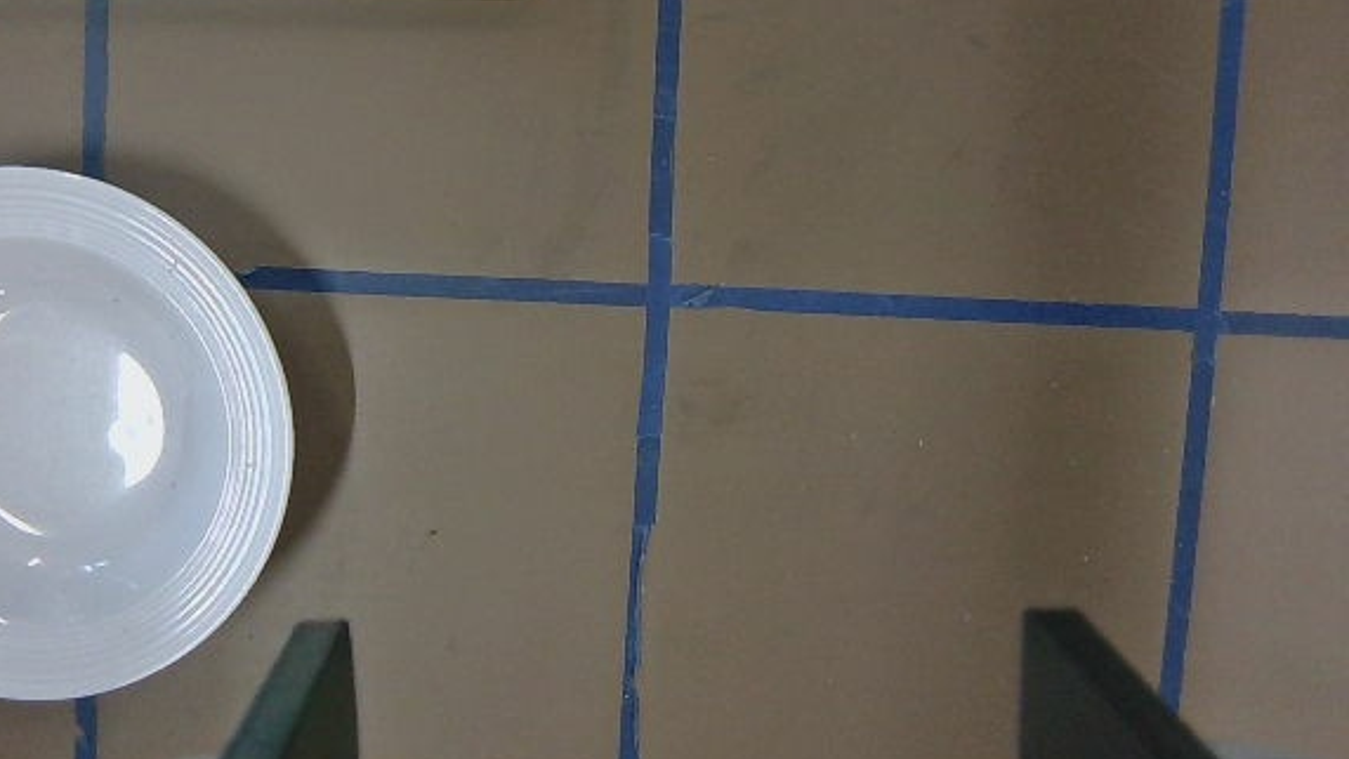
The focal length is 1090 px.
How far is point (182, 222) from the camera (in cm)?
47.4
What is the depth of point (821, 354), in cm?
47.7
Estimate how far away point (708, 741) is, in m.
0.491
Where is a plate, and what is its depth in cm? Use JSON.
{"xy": [67, 404], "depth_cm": 47.5}
